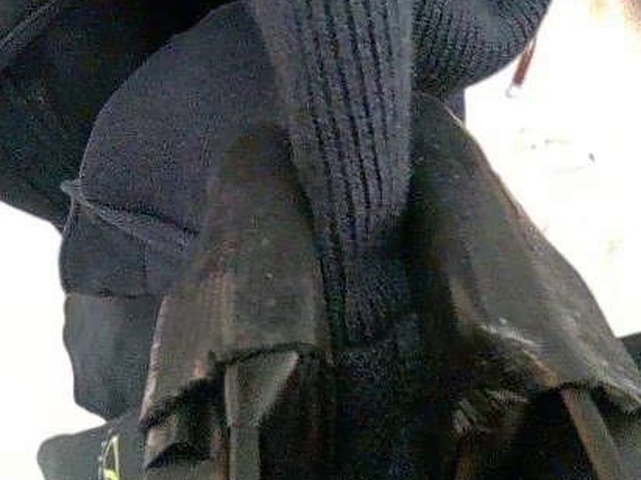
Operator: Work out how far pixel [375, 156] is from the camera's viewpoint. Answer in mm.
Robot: Pixel [375, 156] lies at roughly 65 mm from the camera.
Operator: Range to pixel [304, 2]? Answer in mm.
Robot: The estimated depth of pixel [304, 2] from the camera is 59 mm.
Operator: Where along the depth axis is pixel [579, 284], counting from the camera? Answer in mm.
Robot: The camera is separated from pixel [579, 284] by 65 mm.
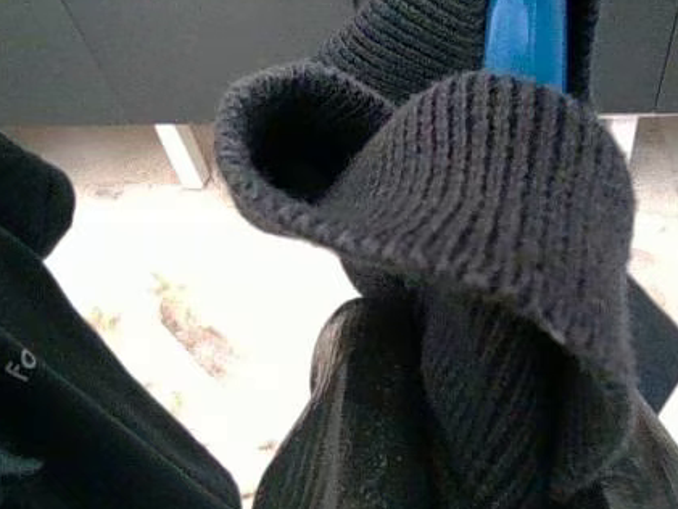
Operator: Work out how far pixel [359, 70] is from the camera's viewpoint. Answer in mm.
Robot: Pixel [359, 70] lies at roughly 88 mm from the camera.
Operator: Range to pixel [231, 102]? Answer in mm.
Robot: The estimated depth of pixel [231, 102] from the camera is 71 mm.
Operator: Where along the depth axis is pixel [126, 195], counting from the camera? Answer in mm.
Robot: The camera is separated from pixel [126, 195] by 1261 mm.
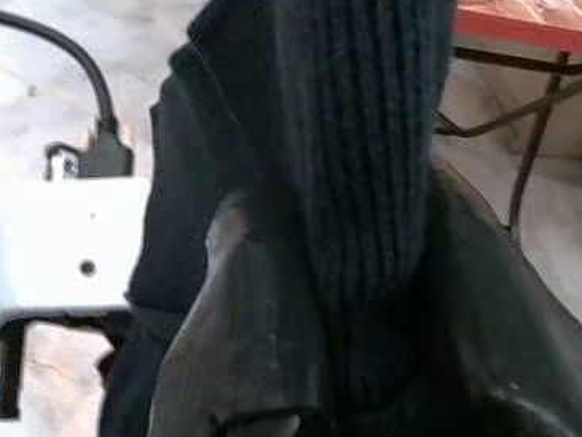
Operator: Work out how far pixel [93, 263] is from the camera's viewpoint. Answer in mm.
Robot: Pixel [93, 263] lies at roughly 268 mm from the camera.
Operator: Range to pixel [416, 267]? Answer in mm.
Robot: The estimated depth of pixel [416, 267] from the camera is 68 mm.
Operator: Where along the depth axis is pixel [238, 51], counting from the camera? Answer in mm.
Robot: The camera is separated from pixel [238, 51] by 104 mm.
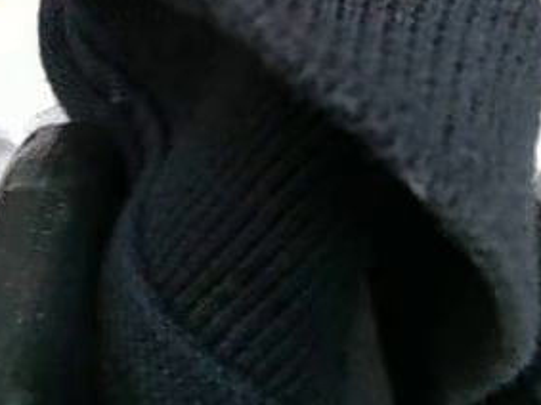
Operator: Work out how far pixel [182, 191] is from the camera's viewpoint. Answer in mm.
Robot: Pixel [182, 191] lies at roughly 64 mm from the camera.
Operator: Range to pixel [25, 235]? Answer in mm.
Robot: The estimated depth of pixel [25, 235] from the camera is 67 mm.
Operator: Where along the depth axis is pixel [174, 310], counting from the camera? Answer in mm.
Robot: The camera is separated from pixel [174, 310] by 63 mm.
